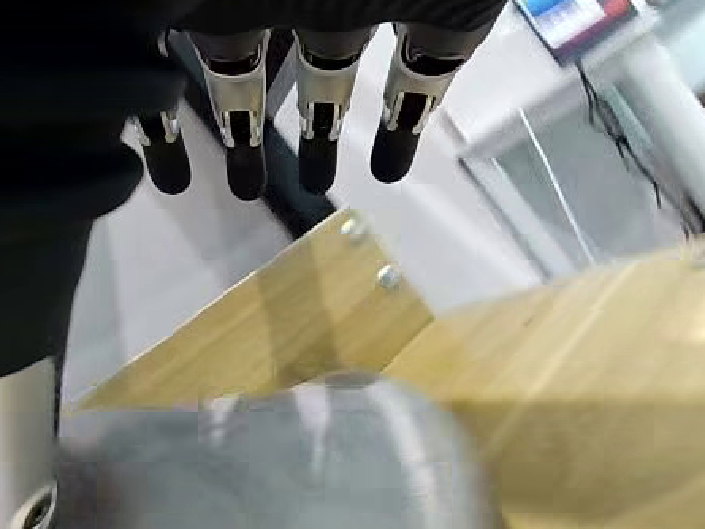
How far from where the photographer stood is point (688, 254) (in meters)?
0.223

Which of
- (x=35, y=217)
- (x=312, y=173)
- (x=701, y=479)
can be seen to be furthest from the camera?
(x=312, y=173)

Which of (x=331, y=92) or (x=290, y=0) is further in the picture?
(x=331, y=92)

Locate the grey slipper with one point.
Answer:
(300, 502)

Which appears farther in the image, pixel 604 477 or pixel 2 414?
pixel 604 477

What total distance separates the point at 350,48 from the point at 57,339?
0.105 meters

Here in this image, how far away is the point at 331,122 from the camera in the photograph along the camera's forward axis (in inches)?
6.44

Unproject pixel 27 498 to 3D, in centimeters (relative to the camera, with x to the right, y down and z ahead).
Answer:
(-4.8, 3.5, 6.9)

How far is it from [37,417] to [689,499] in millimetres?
133

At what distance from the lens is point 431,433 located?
144mm

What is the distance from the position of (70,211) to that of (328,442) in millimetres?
107

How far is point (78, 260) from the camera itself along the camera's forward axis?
0.060m

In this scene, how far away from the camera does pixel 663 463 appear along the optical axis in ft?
0.443

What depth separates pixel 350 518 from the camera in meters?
0.127

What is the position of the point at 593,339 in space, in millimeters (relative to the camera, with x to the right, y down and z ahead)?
(86, 27, 199)

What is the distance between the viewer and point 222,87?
0.458 ft

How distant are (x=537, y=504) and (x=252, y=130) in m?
0.134

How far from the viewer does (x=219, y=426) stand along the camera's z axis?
0.464 ft
